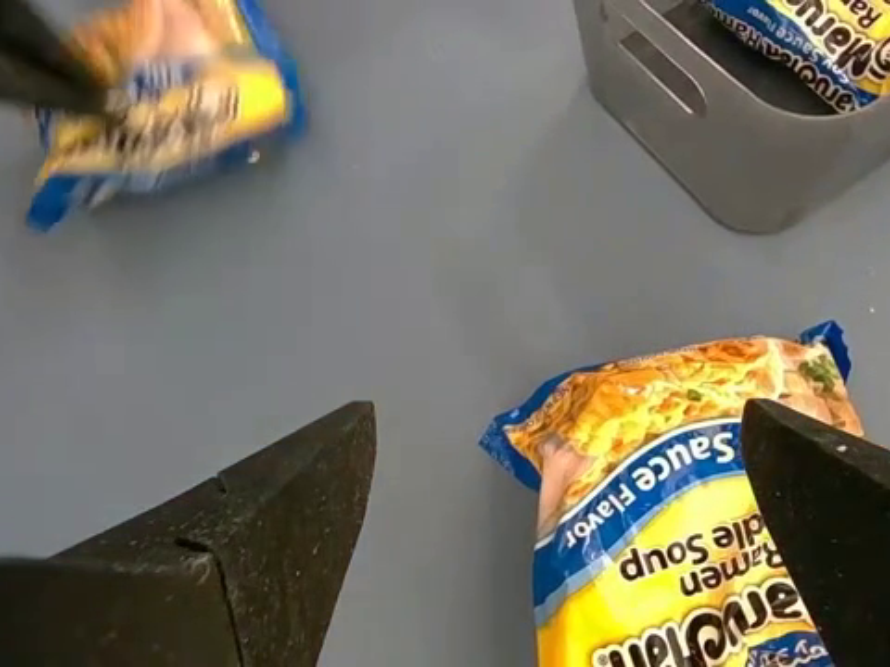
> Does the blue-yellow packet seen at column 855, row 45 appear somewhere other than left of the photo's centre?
yes
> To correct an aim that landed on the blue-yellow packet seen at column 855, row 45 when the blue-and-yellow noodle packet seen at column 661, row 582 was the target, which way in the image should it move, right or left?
left
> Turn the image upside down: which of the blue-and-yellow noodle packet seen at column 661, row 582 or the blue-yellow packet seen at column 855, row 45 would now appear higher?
the blue-and-yellow noodle packet
